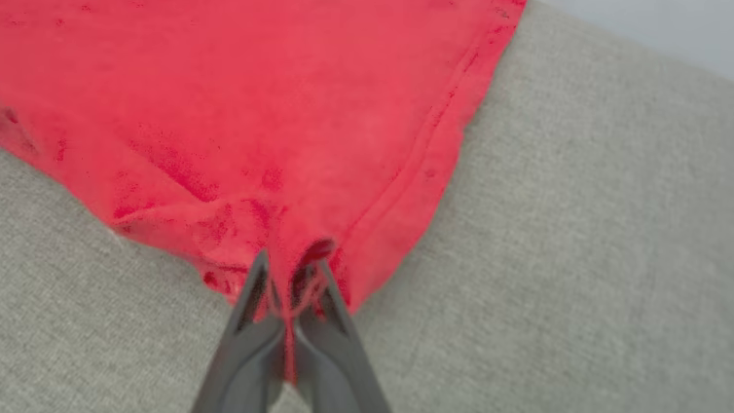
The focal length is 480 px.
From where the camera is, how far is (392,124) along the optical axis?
209 millimetres

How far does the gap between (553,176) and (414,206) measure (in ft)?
0.235

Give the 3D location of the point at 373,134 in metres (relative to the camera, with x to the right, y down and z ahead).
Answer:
(0.002, -0.030, 0.203)

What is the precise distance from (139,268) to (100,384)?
0.135ft

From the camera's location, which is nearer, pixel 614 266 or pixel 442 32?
pixel 614 266

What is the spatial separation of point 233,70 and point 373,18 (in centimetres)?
7.9

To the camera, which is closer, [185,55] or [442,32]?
[185,55]

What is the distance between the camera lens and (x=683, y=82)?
28.9 cm

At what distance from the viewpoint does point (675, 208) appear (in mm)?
226

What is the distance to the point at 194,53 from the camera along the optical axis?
0.215 meters

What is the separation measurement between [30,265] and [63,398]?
5.0cm

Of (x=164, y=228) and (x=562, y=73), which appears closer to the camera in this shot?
(x=164, y=228)

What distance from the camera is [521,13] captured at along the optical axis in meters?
0.280

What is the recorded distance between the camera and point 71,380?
13.5cm

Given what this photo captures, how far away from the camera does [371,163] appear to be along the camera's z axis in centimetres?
19.4

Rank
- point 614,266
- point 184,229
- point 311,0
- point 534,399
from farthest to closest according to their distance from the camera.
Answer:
point 311,0 > point 614,266 > point 534,399 > point 184,229

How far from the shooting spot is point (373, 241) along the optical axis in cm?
16.9

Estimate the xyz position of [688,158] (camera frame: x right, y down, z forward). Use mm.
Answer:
(148, -22, 247)

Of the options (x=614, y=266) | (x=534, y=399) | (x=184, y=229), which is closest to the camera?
(x=184, y=229)

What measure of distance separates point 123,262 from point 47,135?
58mm

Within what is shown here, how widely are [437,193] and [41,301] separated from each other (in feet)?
0.496

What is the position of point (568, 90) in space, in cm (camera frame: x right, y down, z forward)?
(9.8, -5.8, 25.8)

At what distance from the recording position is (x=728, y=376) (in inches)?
7.31
